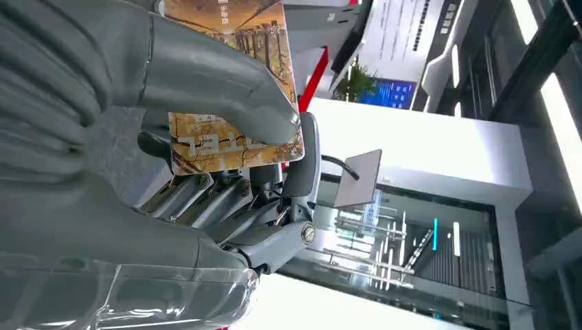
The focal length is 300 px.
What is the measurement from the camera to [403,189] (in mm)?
3546

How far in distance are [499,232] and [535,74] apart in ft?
5.885

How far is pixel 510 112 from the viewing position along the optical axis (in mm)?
3628

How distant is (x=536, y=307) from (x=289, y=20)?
3.068m

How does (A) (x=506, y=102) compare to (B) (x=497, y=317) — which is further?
(A) (x=506, y=102)

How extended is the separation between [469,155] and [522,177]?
0.528 m

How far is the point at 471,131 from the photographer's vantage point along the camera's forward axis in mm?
3364

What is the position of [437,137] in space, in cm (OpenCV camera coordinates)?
(165.7, -33.8, 335.8)

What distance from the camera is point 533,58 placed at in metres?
3.116

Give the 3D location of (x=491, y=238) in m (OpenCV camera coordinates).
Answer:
(2.115, 0.755, 3.106)

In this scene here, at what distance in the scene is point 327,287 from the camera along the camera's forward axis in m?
2.925

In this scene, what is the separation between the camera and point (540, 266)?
101.15 inches

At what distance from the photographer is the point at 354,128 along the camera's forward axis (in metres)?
3.542

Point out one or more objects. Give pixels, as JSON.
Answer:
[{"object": "yellow-brown picture card", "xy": [227, 137]}]

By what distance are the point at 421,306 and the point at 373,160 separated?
6.630 feet

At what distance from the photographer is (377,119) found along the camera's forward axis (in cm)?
359.8
